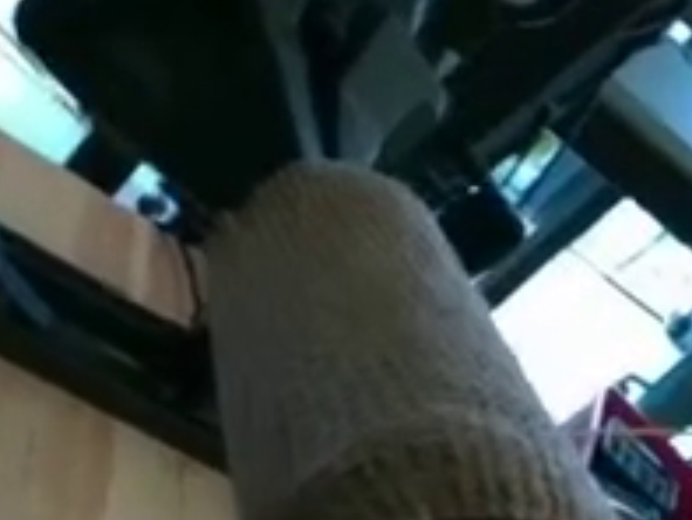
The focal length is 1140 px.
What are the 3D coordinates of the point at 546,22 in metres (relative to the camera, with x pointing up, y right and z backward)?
(0.097, 0.082, -0.500)

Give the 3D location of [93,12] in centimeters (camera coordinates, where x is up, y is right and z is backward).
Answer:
(4.4, -4.5, -20.5)

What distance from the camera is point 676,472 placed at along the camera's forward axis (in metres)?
2.84

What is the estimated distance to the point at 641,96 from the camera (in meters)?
0.94

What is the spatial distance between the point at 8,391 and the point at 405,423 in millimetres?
471

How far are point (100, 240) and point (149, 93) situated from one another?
49.0 cm

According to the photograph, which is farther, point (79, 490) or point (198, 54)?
point (79, 490)

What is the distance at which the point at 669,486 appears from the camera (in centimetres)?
280.2

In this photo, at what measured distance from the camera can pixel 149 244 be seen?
2.327ft

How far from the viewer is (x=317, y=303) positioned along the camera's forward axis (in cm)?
12.7

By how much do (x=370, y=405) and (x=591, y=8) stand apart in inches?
16.50

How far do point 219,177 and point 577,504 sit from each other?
0.347 feet

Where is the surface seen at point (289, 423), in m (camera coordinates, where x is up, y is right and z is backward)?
(-0.016, -0.006, -0.108)

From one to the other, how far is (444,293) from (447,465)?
1.38 inches

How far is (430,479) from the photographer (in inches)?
3.79

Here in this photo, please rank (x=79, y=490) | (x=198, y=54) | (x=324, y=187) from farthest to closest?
(x=79, y=490), (x=198, y=54), (x=324, y=187)

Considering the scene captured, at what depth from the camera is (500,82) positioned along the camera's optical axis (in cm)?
50.8

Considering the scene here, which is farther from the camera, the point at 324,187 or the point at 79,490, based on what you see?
the point at 79,490

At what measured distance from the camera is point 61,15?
0.675 ft

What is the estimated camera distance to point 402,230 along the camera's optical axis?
145 millimetres

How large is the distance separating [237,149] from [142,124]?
18mm

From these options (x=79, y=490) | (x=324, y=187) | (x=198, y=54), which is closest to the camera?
(x=324, y=187)
